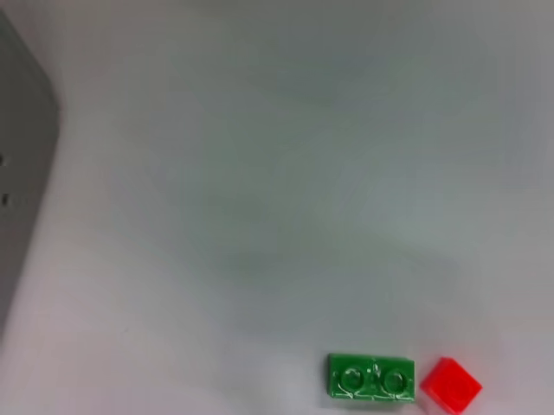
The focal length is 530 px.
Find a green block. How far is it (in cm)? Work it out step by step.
Position in the image: (364, 378)
Endpoints: (329, 376), (414, 380)
Apparent size = √((414 − 329)² + (380 − 376)²) = 85 px
Actual size ≈ 3.1 cm
Distance = focal length × actual size / apparent size = 530 × 3.1 / 85 = 19.3 cm
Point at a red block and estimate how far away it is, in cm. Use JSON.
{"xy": [451, 386], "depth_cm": 19.8}
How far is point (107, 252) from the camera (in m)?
0.212
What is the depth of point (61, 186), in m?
0.216
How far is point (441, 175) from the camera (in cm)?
22.2
